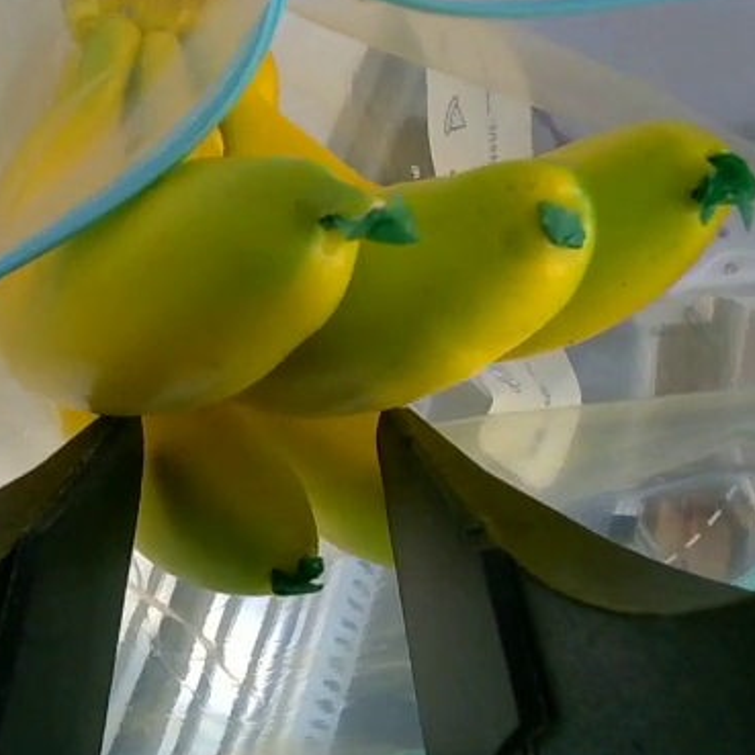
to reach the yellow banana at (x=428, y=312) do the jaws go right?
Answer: Yes
